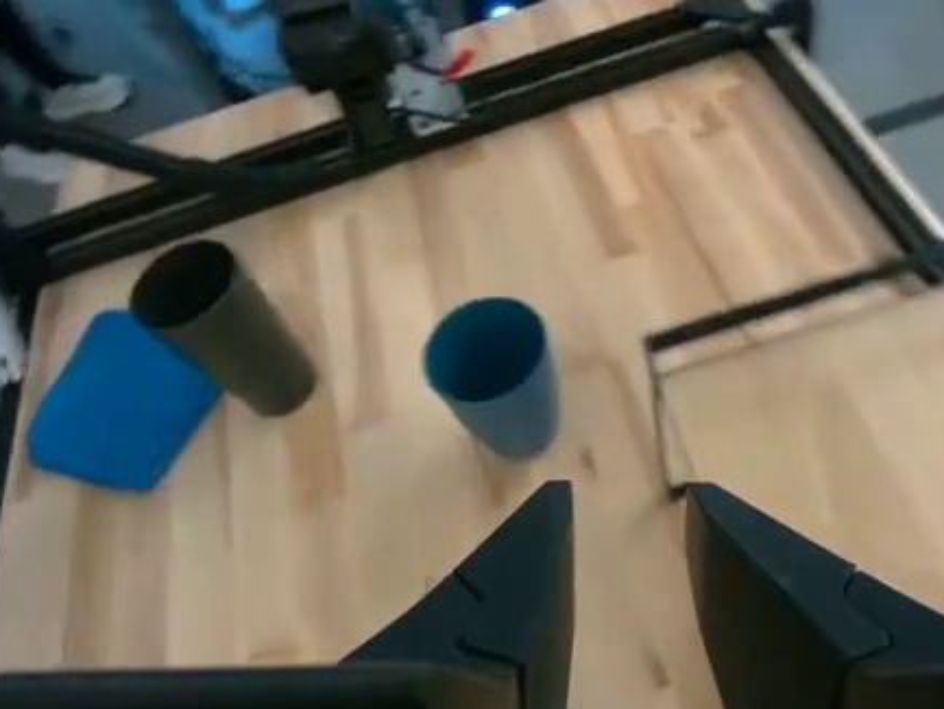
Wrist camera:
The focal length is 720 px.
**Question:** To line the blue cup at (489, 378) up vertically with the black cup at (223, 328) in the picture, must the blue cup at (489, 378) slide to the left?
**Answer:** yes

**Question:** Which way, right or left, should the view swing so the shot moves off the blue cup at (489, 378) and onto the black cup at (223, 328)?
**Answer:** left

